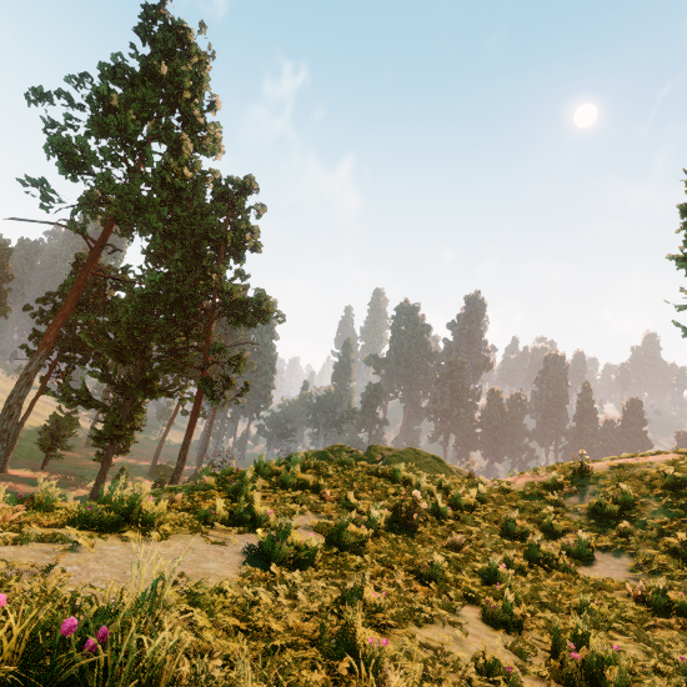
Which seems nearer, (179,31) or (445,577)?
(445,577)

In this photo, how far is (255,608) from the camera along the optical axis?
2788 mm

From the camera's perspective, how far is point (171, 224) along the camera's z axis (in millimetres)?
36040

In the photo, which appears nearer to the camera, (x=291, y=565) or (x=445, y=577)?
(x=291, y=565)

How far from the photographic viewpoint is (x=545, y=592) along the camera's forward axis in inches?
221

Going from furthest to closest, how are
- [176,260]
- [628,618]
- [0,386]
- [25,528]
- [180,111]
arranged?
[0,386] > [180,111] > [176,260] > [628,618] > [25,528]

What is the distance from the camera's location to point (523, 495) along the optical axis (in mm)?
11907

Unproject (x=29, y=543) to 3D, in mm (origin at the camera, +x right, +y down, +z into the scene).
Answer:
(-2652, 1716, 3491)

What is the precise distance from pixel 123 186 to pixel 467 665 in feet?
120

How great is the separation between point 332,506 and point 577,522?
256 inches

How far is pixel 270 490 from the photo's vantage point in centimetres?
841

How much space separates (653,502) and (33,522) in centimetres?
1271

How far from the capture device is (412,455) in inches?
694

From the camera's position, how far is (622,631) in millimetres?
4831

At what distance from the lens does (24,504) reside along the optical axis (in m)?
5.87

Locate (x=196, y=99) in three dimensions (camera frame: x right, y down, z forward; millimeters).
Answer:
(-12392, -20704, 35769)

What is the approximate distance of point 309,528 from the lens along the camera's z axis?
21.1 ft

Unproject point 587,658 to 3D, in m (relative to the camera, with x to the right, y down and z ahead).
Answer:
(2.18, 2.82, 3.33)

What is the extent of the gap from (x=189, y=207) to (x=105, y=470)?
25798 millimetres

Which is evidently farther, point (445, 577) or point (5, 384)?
point (5, 384)

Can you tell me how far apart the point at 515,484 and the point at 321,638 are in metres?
12.4

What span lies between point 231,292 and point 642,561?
28.3 metres

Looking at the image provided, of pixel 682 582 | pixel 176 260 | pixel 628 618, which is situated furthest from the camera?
pixel 176 260
